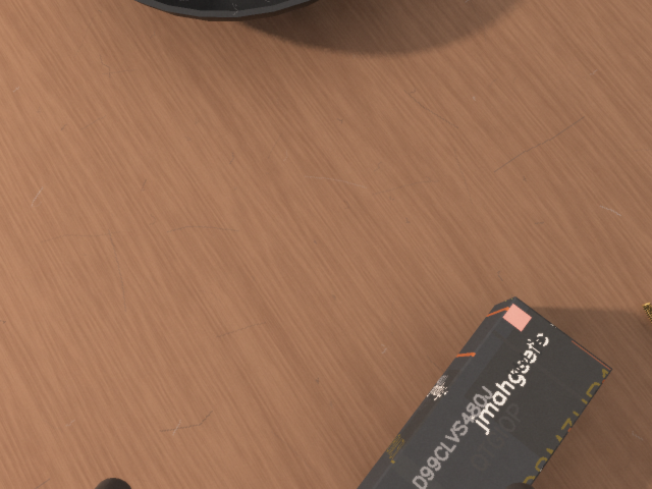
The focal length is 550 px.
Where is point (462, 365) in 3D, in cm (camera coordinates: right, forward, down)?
(5.3, 21.5, 4.7)

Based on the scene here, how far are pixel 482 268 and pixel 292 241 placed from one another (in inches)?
3.46

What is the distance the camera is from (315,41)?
28.1 cm

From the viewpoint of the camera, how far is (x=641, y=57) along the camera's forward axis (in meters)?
0.27

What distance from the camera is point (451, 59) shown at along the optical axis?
0.902ft

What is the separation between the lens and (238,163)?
0.880 feet

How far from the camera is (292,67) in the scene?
0.28 metres

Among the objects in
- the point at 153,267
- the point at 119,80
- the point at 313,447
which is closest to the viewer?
the point at 313,447

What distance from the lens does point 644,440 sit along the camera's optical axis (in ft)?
0.76

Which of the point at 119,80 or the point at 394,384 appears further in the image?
the point at 119,80

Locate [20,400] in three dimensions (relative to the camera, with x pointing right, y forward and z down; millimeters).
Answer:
(-137, 249, 70)

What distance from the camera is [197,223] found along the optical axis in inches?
10.34

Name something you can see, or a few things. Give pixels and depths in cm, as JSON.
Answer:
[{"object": "box", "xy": [494, 408], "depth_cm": 20.6}]

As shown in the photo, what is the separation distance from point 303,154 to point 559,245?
0.13 meters

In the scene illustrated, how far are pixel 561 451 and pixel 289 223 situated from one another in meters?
0.15

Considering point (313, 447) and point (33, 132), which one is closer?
point (313, 447)

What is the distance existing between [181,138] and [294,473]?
0.17m

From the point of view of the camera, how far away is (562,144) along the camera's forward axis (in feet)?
0.86
